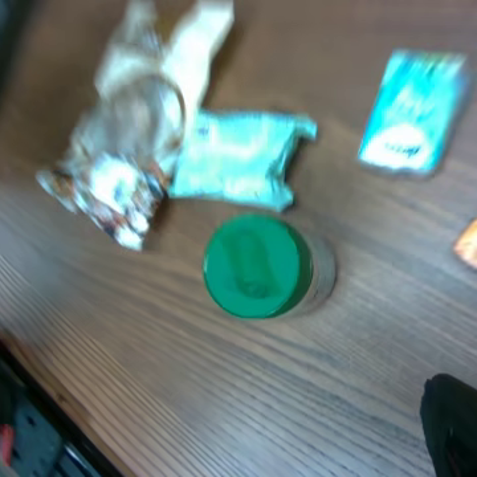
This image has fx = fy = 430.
1. Give me the position of the snack pouch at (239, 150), taking the gripper's closed fingertip point as the reference, in inches along the camera axes (x forward, y left, z up).
9.9, -0.6, 4.1
